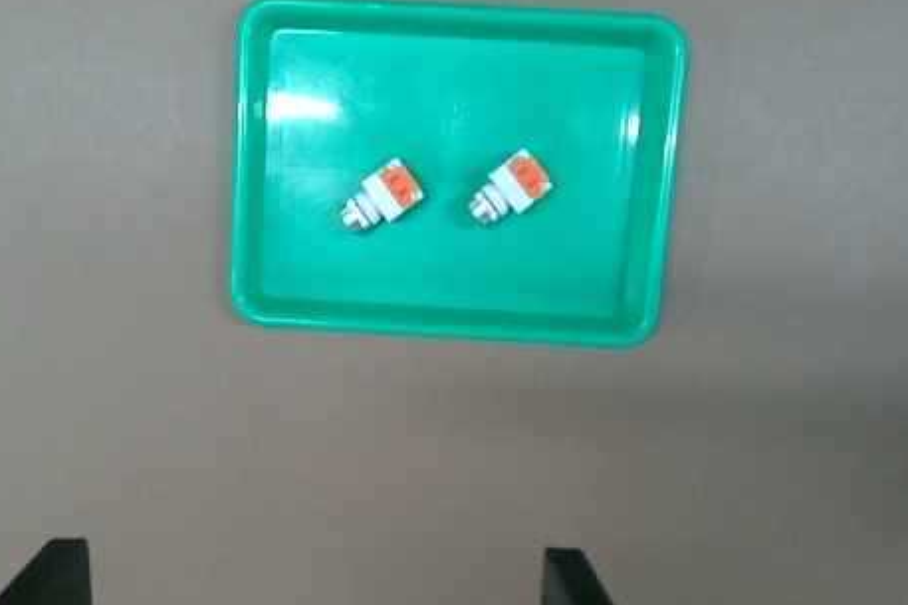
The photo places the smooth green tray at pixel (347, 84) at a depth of 605 mm.
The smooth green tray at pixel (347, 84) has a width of 337 mm.
